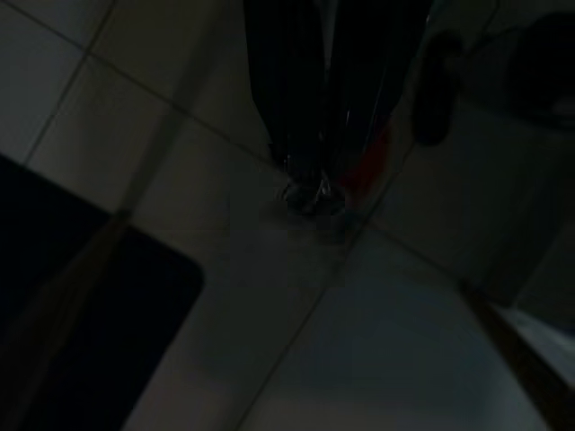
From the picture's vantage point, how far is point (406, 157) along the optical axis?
0.65 metres

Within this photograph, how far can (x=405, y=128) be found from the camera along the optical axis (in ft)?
2.11

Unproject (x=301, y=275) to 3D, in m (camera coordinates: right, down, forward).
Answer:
(0.025, 0.118, 0.675)

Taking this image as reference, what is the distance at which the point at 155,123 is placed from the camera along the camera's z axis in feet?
2.11

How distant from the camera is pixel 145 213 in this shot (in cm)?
65.3

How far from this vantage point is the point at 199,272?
674mm

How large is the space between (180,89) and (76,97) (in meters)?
0.18

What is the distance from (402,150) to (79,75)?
23.08 inches

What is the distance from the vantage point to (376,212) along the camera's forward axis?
66.3 cm

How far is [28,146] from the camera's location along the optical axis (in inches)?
25.08

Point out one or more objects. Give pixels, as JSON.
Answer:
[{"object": "keys", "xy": [314, 193]}, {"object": "tiled floor", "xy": [269, 297]}]

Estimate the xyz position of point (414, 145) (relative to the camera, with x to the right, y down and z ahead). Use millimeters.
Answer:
(228, -119, 654)

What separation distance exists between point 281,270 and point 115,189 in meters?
0.33

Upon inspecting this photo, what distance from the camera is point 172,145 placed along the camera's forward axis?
25.44 inches

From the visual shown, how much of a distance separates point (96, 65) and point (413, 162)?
1.932ft
